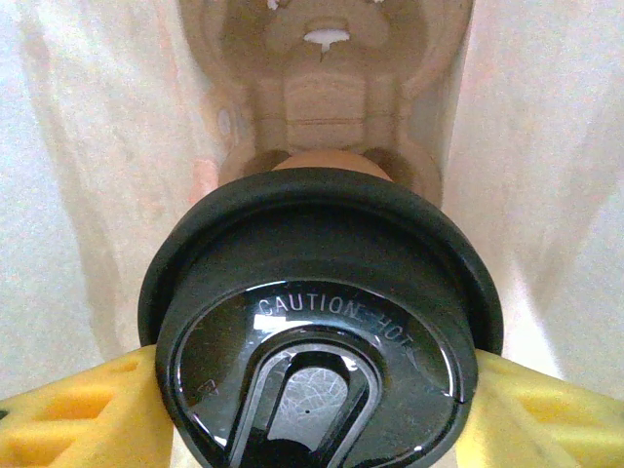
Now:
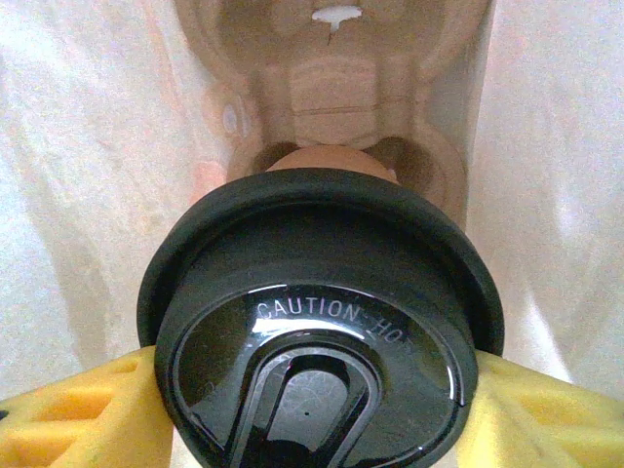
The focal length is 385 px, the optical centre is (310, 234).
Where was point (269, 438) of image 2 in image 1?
moved
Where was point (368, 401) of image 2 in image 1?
moved
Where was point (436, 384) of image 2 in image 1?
moved
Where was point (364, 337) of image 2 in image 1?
moved
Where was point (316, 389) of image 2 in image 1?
moved
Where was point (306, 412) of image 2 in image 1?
moved
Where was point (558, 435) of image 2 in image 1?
on the gripper
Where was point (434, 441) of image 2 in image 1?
on the gripper
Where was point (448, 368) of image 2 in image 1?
moved
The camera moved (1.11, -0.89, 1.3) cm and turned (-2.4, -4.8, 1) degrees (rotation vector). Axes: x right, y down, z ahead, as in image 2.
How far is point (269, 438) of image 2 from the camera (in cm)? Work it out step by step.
Match in image 1: it moved, so can't triangulate
Depth ≈ 8.4 cm
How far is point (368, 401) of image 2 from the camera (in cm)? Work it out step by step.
Match in image 1: it moved, so can't triangulate
Depth ≈ 7.7 cm
